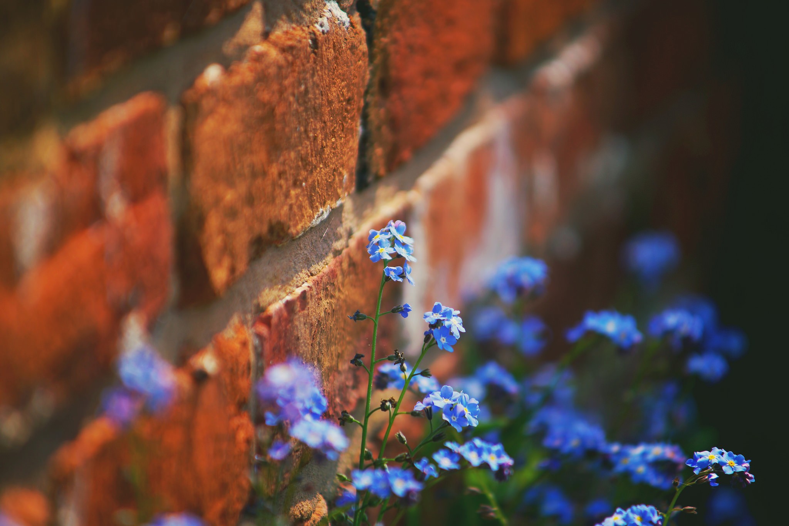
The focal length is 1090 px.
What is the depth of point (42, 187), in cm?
27.4
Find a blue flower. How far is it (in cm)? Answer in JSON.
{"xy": [648, 463], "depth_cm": 45.1}
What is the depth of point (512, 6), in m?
0.531
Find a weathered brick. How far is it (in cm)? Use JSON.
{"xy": [271, 143], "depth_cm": 34.4}
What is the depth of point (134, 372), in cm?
30.1
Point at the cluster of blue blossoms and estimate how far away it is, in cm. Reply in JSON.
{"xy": [299, 409], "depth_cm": 33.9}
